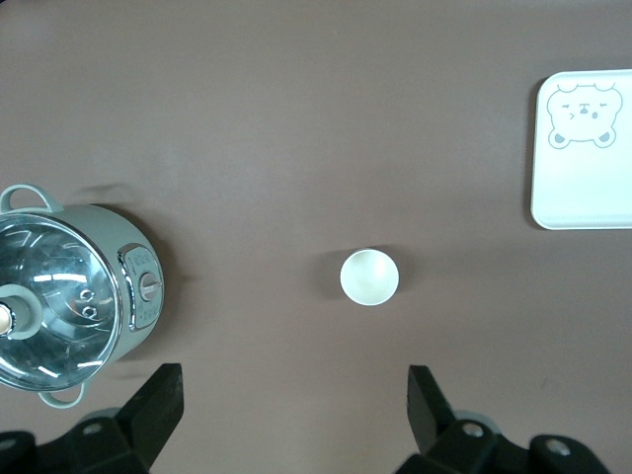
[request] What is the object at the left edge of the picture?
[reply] An electric pot with a glass lid
[request] Where along the depth axis is the nearby cup located at (370,277), counting from the camera (cm)? No need to be exact.
[reply] 58 centimeters.
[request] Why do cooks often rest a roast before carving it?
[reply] Resting helps the meat hold on to its juices when it is cut.
[request] Which is the far one, the tray located at (583,188) or pixel (448,458)?
[reply] The tray located at (583,188).
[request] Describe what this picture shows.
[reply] A pale electric pot with a glass lid, a small round white cup-like object and a white tray with a bear drawing sit on a greyish surface, with black gripper parts along the bottom edge.
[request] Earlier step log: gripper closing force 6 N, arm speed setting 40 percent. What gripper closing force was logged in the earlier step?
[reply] 6 N
[request] What distance separates the nearby cup located at (370,277) from the tray located at (583,188) (cm)? No need to be exact.
[reply] 34 centimeters.
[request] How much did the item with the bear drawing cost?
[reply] The photo can't tell us its price.
[request] depth from camera for pixel (355,379)
Answer in cm. No need to be exact.
[reply] 62 centimeters.
